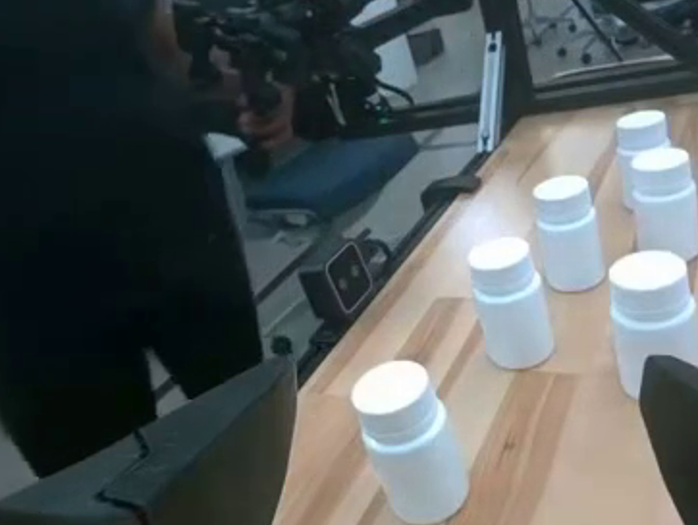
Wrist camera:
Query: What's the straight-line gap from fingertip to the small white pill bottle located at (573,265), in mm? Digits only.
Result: 319
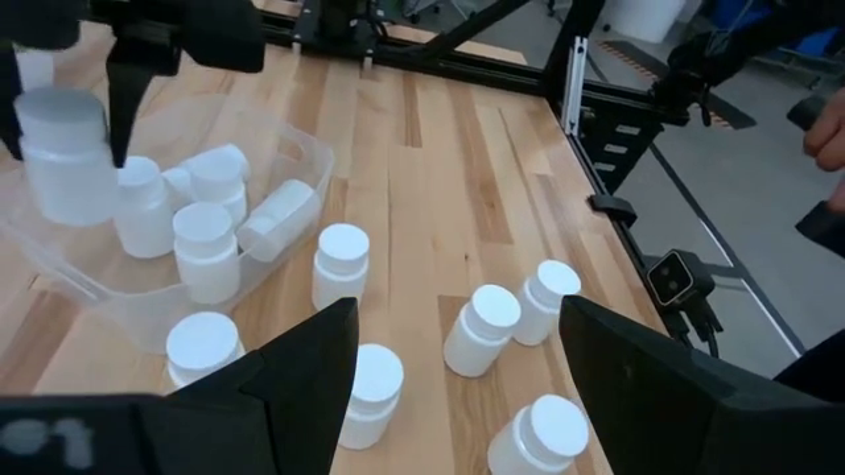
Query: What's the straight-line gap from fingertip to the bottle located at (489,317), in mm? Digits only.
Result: 183
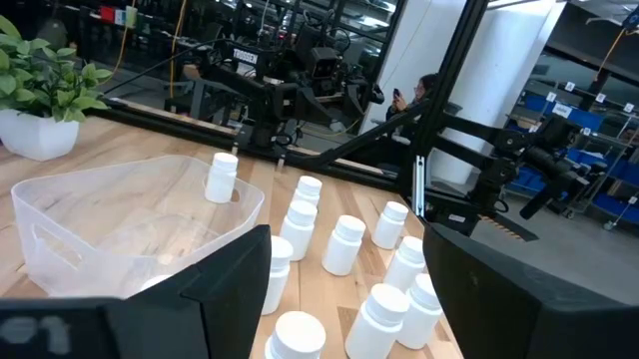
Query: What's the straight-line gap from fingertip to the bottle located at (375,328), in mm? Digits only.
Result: 205
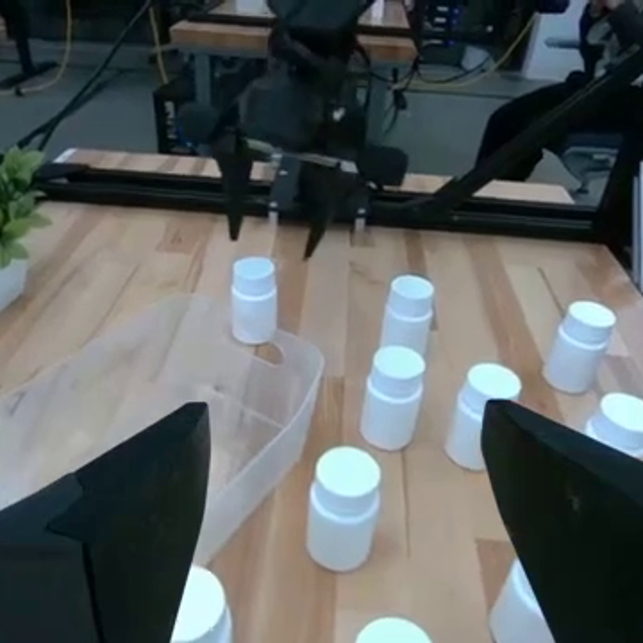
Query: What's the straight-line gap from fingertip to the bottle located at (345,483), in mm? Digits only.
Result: 215
